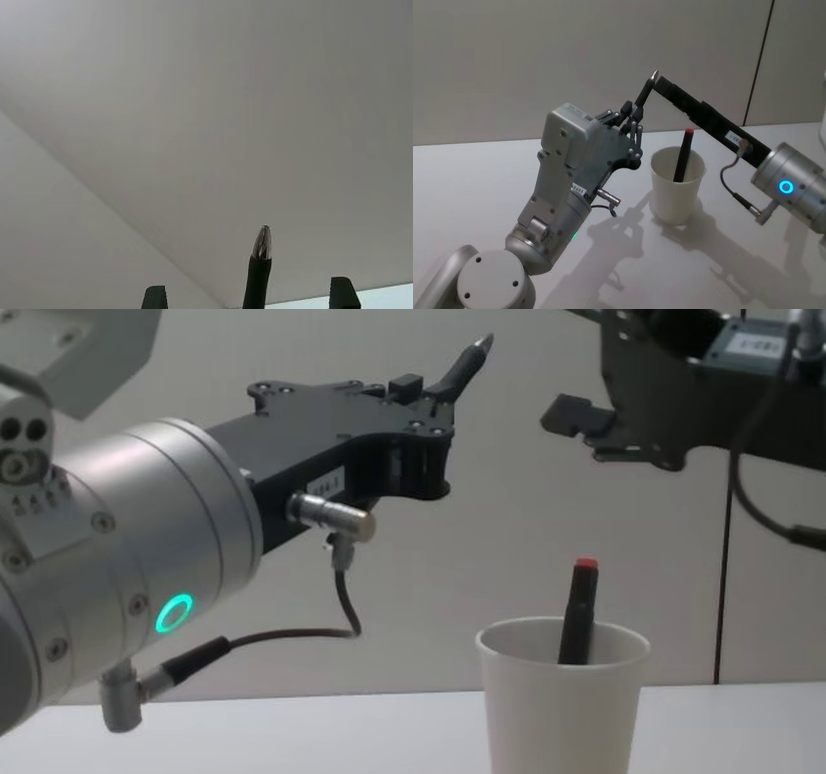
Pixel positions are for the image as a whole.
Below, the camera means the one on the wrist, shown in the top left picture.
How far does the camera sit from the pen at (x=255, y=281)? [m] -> 0.204
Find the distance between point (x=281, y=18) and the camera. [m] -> 0.351
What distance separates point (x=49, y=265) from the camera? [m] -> 0.793
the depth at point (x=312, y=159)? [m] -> 0.442
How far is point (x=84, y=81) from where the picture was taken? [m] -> 0.601
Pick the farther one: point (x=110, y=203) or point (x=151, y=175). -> point (x=110, y=203)
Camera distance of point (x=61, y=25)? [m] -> 0.543
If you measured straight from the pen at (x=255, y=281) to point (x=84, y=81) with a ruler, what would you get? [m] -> 0.478
